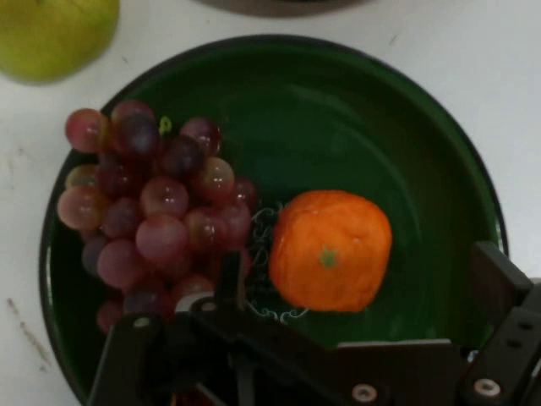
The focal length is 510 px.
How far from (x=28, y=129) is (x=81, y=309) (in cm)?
10.1

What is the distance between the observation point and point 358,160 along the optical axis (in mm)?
263

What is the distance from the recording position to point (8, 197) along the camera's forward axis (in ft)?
0.909

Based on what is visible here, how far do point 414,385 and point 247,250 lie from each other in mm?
167

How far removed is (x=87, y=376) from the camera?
26.2 cm

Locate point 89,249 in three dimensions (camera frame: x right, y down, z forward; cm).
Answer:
(-8.7, 2.2, 24.5)

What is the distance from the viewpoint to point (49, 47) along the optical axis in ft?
0.844

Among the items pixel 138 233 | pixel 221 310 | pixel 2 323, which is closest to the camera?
pixel 221 310

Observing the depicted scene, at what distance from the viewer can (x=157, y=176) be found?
24.6 cm

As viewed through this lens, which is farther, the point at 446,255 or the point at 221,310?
the point at 446,255

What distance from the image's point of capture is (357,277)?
239 mm

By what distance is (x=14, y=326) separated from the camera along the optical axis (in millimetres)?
277

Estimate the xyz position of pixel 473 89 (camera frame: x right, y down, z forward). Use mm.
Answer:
(102, -57, 261)

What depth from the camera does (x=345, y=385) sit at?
95 mm

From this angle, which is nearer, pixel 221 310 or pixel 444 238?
pixel 221 310

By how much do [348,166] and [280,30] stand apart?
79 millimetres

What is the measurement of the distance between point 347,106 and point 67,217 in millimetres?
148

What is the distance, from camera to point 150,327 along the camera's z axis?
124 millimetres

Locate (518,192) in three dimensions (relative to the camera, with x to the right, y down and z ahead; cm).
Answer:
(12.4, -0.5, 25.8)

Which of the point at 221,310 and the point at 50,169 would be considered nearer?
the point at 221,310

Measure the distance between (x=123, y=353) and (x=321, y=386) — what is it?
0.149ft

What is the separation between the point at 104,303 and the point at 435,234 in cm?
17.3

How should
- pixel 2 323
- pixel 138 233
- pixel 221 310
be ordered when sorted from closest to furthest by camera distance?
pixel 221 310 < pixel 138 233 < pixel 2 323
